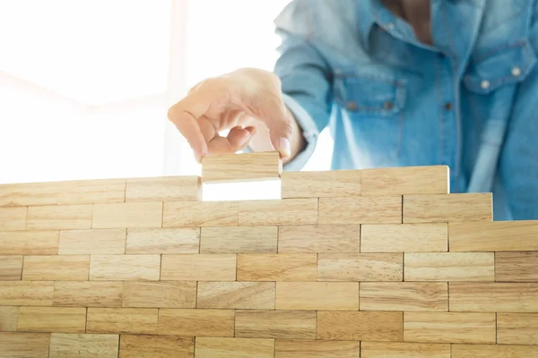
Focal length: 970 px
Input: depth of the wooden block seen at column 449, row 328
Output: roughly 78.1 centimeters
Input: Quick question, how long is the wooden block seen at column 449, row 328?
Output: roughly 7.3 centimeters
